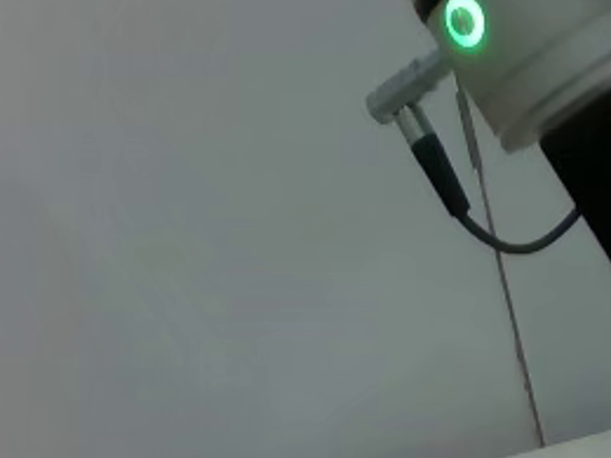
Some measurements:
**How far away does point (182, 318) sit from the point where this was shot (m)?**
Estimated at 0.79 m.

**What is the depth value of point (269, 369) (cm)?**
The depth is 79 cm.

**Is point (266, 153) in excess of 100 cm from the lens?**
No.

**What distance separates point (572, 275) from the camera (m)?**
0.79 m from the camera.

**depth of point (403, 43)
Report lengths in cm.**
About 76 cm.

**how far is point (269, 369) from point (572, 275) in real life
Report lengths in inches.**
Close to 7 in.

